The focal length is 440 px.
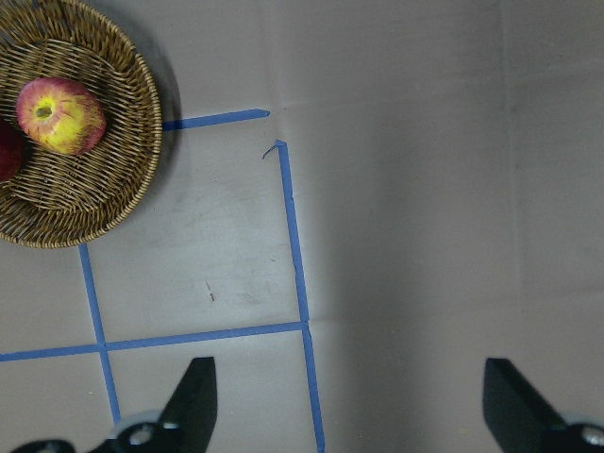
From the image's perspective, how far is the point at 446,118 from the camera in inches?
17.63

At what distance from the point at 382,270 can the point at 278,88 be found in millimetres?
219

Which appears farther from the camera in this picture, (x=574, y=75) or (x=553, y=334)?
(x=553, y=334)

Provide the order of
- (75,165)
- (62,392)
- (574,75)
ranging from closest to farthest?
(574,75)
(75,165)
(62,392)

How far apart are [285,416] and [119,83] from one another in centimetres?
40.4

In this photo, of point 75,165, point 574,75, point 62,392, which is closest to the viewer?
point 574,75

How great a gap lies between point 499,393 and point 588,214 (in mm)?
409

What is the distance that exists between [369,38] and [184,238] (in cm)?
28.3

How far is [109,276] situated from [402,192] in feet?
1.092

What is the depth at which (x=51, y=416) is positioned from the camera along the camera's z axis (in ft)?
1.689

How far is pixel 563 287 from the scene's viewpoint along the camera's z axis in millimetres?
466

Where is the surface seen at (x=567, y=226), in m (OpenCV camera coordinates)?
(0.268, 0.001, 0.458)

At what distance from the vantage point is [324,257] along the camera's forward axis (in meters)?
0.473

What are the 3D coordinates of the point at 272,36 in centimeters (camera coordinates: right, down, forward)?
(-3.9, -19.2, 44.5)

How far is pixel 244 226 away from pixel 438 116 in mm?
231

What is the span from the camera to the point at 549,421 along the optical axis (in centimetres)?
10.3

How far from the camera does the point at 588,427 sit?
100mm

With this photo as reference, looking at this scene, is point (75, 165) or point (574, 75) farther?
point (75, 165)

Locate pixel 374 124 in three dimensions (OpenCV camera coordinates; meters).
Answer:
(0.065, -0.105, 0.452)

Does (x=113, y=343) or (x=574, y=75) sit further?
(x=113, y=343)

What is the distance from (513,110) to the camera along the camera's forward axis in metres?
0.444

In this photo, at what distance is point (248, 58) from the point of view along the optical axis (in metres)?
0.449

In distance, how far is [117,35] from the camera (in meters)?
0.420
